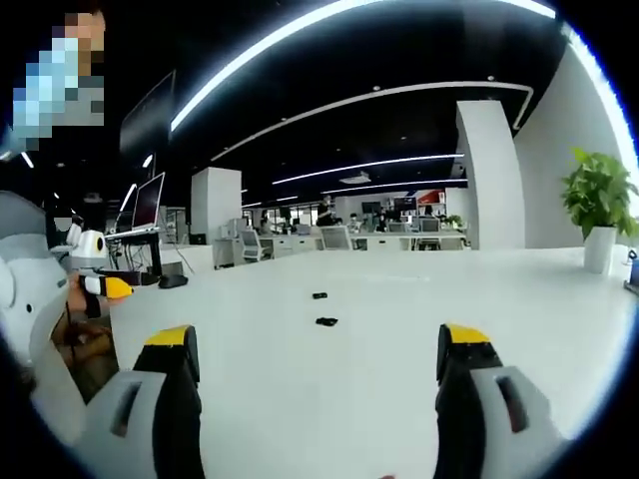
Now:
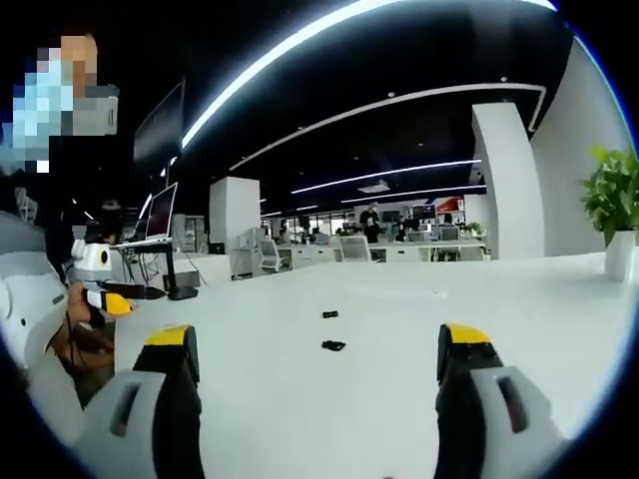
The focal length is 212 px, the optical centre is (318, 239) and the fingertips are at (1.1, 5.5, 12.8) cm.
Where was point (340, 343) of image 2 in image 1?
[333, 320]
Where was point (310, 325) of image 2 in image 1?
[300, 308]
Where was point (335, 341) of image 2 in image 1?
[328, 318]
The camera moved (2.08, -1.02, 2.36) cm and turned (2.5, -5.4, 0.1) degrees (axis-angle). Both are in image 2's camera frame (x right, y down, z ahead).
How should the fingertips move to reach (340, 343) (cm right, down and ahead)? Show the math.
Same point in image 1: (333, 320)
Lens distortion: too large to triangulate
Depth by eye ~ 28.3 cm
Right of the camera ~ 3.2 cm
Down from the camera ~ 15.4 cm
Offset = (right, down, depth) - fingertips = (3.2, 15.4, 28.3) - (1.1, 5.5, 12.8) = (2.1, 9.9, 15.5) cm
Between the fingers? no
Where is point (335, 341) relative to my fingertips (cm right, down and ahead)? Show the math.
Same point in image 1: (328, 318)
Lens distortion: too large to triangulate
Depth by eye ~ 29.4 cm
Right of the camera ~ 2.6 cm
Down from the camera ~ 15.4 cm
Offset = (right, down, depth) - fingertips = (2.6, 15.4, 29.4) - (1.1, 5.5, 12.8) = (1.5, 9.9, 16.6) cm
Between the fingers? no
